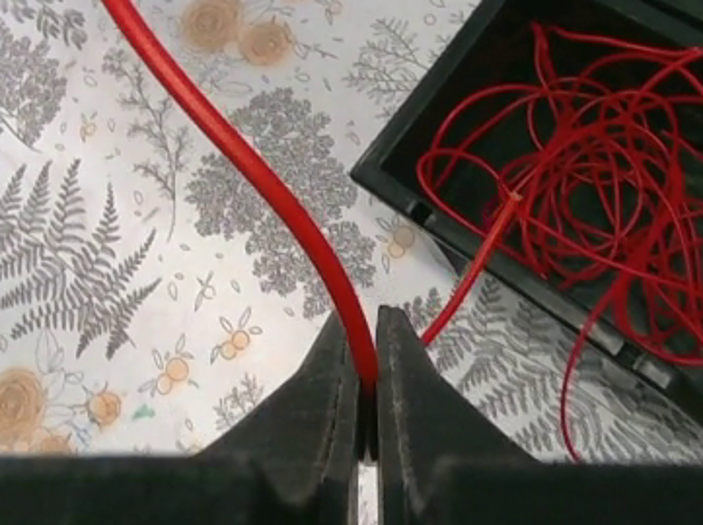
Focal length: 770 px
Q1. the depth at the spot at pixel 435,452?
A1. 0.080 meters

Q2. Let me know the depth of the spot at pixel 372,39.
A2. 0.404 meters

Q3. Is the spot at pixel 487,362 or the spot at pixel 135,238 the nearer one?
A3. the spot at pixel 487,362

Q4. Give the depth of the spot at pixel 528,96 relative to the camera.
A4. 0.348 meters

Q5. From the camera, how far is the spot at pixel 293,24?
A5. 0.422 meters

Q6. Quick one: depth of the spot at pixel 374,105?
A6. 0.394 meters

